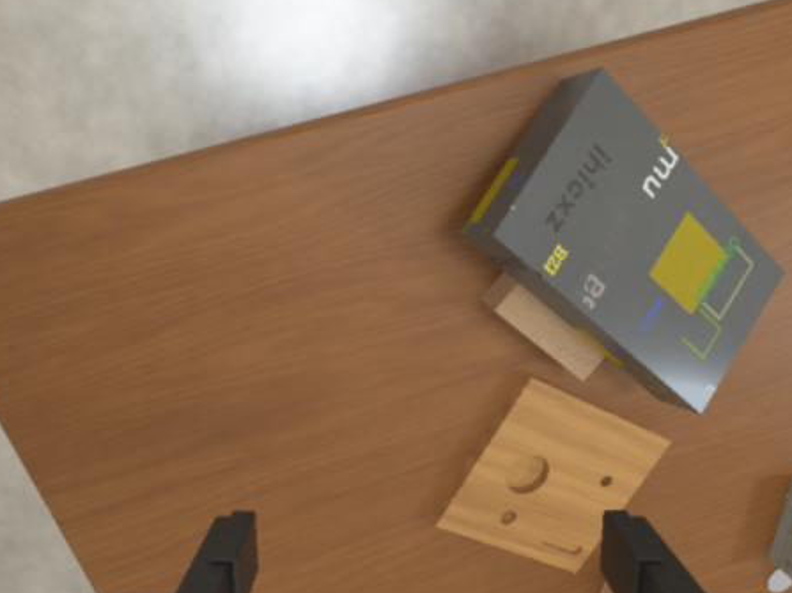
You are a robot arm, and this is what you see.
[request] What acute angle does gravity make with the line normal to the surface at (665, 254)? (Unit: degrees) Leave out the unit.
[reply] 15
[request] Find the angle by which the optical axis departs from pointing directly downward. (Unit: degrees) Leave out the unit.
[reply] 24
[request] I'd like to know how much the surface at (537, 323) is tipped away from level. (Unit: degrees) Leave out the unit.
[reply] 0
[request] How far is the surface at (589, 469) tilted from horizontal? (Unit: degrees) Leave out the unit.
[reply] 0
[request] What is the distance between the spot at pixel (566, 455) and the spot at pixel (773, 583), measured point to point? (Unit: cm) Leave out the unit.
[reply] 25
